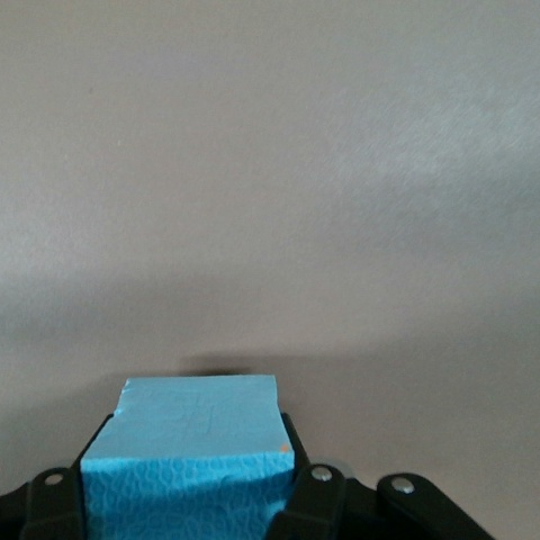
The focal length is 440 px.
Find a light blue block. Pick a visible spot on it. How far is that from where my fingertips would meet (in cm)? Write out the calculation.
Where the fingertips would meet: at (199, 430), depth ≈ 16.4 cm
Light blue block: at (191, 460), depth ≈ 11.2 cm
Ahead = object depth - fingertip depth = 11.2 - 16.4 = -5.2 cm
Right of the fingertips ≈ 0.2 cm
Down from the fingertips ≈ -1.1 cm
Total distance = sqrt(ahead^2 + right^2 + down^2) = sqrt((-5.2)^2 + 0.2^2 + (-1.1)^2) = 5.3 cm
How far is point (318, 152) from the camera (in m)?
0.189
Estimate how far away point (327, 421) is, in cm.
19.8
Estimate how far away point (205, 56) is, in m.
0.188
